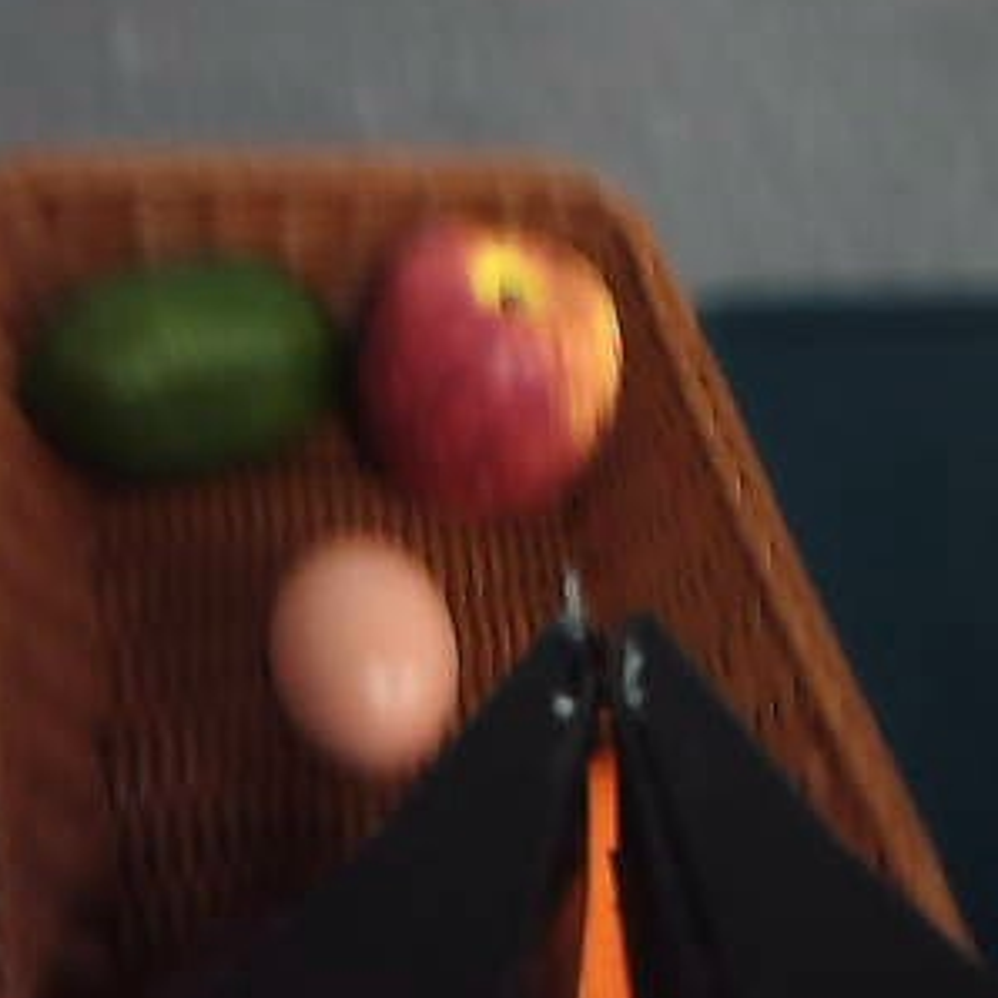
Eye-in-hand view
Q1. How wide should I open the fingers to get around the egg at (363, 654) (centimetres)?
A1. 4.2

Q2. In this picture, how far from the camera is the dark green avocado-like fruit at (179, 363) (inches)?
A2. 14.8

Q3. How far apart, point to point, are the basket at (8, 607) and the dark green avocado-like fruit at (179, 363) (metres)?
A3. 0.074

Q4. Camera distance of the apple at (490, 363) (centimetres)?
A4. 38.1

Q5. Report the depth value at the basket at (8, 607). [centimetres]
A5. 32.6

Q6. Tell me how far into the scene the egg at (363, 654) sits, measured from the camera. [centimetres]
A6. 34.5

